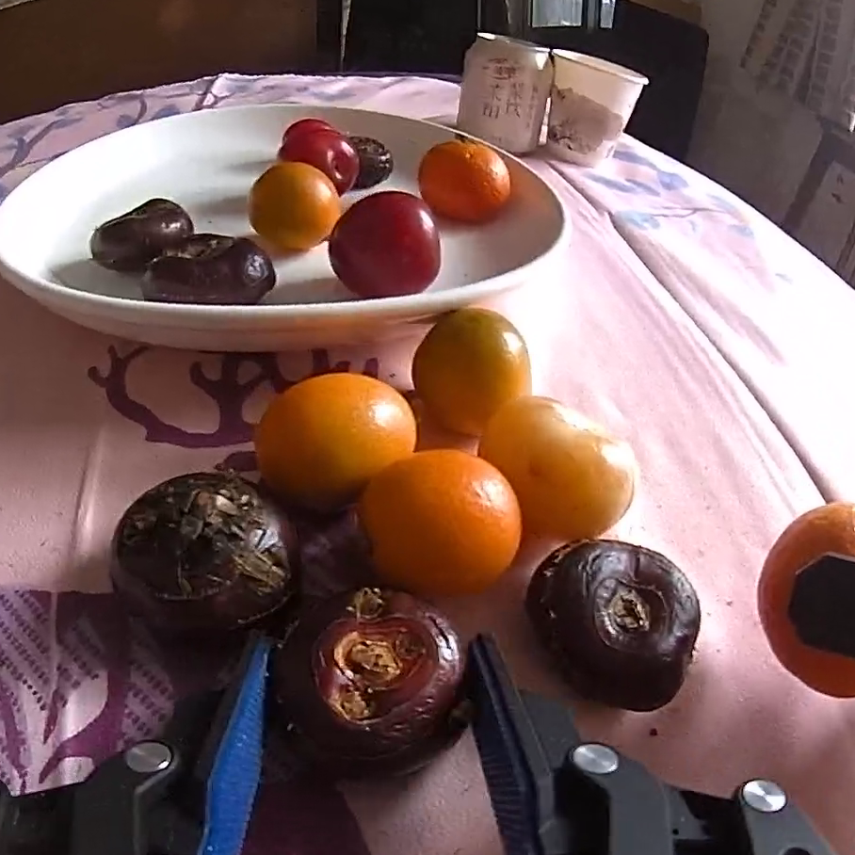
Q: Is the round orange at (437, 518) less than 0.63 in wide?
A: No.
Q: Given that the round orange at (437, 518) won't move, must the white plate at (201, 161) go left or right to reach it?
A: Right.
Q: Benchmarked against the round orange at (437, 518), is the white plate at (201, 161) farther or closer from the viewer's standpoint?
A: Farther.
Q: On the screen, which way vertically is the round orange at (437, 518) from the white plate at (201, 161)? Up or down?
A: Down.
